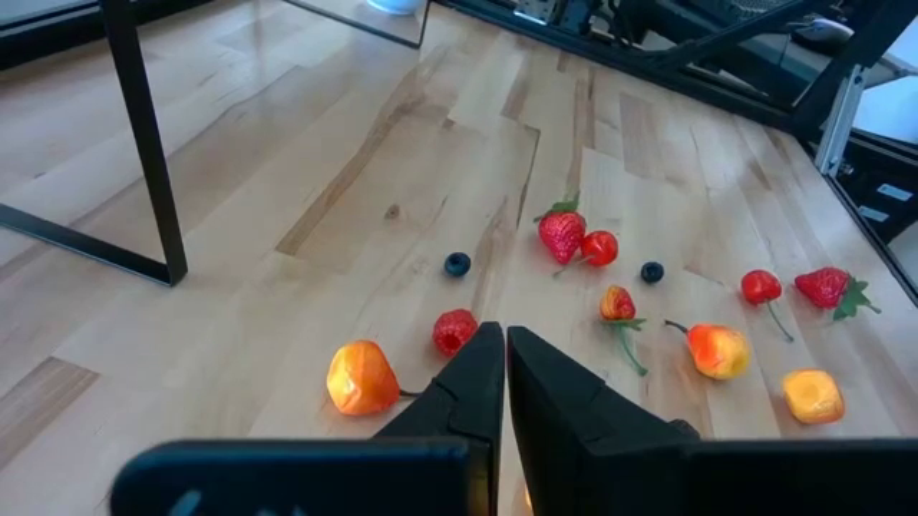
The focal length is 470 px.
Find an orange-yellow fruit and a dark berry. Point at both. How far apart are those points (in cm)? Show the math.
Orange-yellow fruit: pixel (814, 399), depth ≈ 26.8 cm
Dark berry: pixel (456, 265), depth ≈ 29.1 cm
Difference across the image ≈ 22.2 cm
Depth difference = 29.1 − 26.8 = 2.3 cm
Total distance = √(difference across the image² + depth difference²) = √(22.2² + 2.3²) = 22.3 cm
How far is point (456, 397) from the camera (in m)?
0.07
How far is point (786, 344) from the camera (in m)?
0.33
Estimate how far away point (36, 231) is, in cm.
23.4
